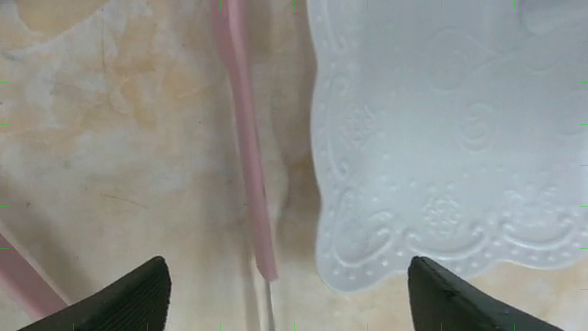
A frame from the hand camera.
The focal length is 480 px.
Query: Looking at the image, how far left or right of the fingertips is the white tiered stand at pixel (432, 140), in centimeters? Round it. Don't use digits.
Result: Right by seven centimetres.
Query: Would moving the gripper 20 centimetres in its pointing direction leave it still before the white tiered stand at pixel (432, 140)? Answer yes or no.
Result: No.
